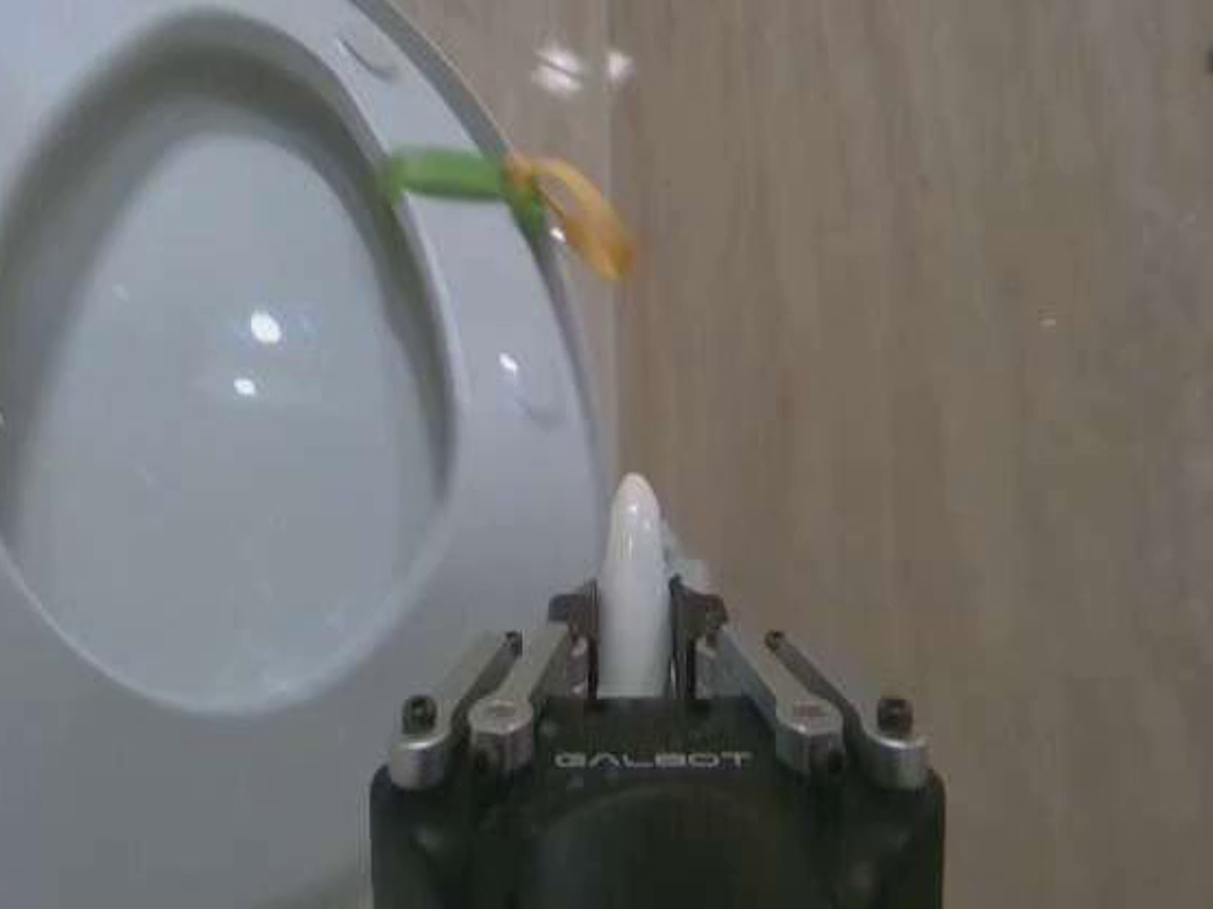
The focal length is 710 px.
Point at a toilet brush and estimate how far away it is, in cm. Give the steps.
Location: (632, 560)
Opposite edges: (597, 586), (669, 586)
Apparent size = 669 - 597 = 72 px
Real size ≈ 2.0 cm
Depth = focal length · real size / apparent size = 710 · 2.0 / 72 = 19.7 cm
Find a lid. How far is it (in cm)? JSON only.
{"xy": [208, 429], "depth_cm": 37.3}
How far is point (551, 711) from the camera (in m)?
0.137
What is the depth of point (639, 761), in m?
0.119
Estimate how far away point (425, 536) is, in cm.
38.5
